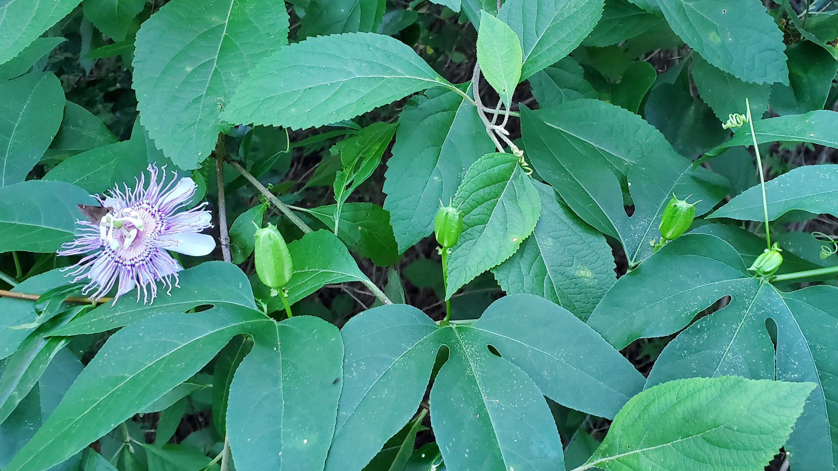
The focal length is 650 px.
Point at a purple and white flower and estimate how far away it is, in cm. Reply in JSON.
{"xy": [140, 238], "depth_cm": 27.8}
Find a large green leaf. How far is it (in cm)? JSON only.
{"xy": [330, 81], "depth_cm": 27.2}
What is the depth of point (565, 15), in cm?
29.3
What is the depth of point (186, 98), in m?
0.280
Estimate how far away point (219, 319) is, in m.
0.253
